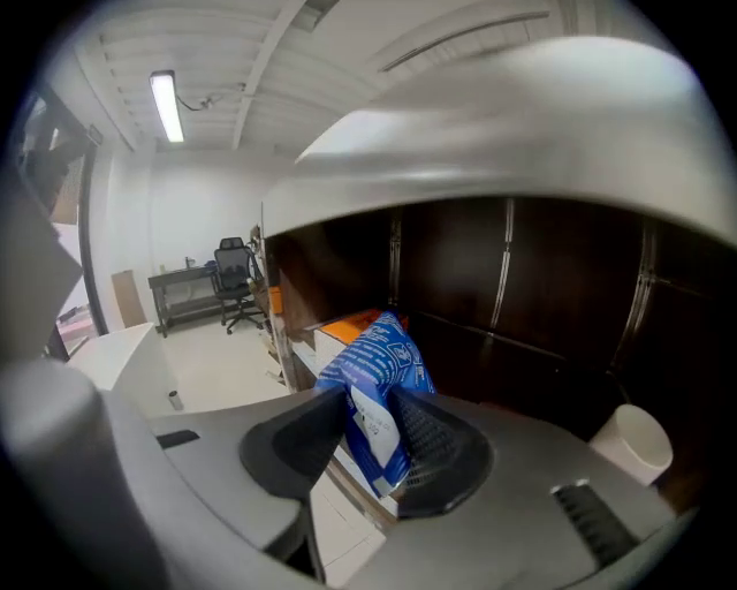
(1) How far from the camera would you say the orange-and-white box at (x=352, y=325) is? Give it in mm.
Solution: 283
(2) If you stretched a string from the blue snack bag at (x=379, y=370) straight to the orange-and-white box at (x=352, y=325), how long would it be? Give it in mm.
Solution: 205
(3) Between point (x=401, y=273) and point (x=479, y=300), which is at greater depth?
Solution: point (x=401, y=273)
